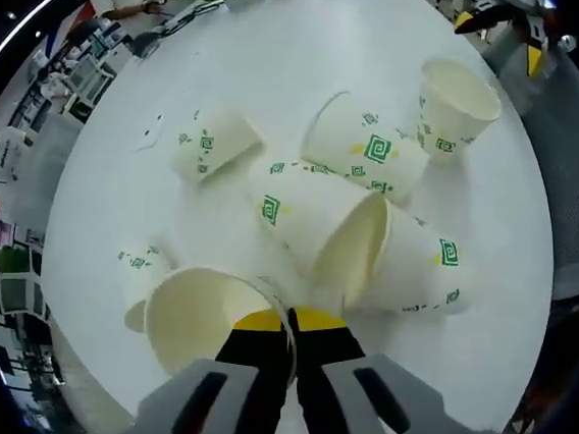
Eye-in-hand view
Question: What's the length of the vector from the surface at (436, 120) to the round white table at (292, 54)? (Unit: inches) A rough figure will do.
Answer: About 10 in

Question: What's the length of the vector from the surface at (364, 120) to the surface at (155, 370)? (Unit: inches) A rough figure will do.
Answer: About 13 in

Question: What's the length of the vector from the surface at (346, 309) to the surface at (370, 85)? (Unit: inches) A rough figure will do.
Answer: About 10 in

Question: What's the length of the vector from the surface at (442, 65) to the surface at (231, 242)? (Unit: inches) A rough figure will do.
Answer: About 10 in

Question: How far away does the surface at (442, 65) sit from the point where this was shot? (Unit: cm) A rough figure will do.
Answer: About 11 cm

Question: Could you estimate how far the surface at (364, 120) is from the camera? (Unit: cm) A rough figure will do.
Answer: About 13 cm

